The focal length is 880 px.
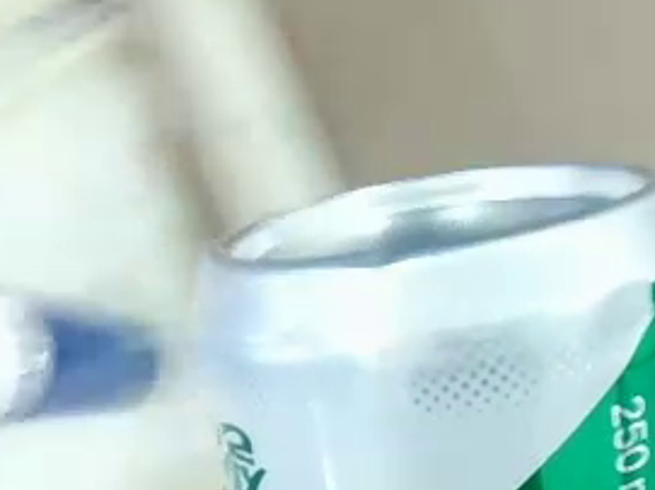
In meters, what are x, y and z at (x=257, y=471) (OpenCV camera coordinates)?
(-0.007, 0.022, 0.085)

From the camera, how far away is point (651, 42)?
40.8cm

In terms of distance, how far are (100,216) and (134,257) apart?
0.031 metres

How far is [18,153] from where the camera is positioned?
1.545 feet

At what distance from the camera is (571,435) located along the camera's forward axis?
0.073 meters

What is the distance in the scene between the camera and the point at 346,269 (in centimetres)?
7.6

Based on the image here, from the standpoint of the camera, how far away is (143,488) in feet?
1.409

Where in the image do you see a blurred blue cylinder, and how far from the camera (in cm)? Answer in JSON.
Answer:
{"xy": [10, 353], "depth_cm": 31.8}

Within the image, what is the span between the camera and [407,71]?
43.1 centimetres

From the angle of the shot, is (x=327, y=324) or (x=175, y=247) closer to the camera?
(x=327, y=324)

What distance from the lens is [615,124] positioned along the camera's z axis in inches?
16.00

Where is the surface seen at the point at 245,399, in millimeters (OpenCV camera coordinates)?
(-8, 15, 83)

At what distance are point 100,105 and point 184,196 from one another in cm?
7.4

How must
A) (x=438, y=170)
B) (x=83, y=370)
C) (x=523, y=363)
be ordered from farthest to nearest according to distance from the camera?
(x=438, y=170) → (x=83, y=370) → (x=523, y=363)

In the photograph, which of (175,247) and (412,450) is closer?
(412,450)

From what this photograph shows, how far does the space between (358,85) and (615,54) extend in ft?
0.418

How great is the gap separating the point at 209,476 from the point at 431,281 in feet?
1.223

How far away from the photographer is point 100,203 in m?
0.456
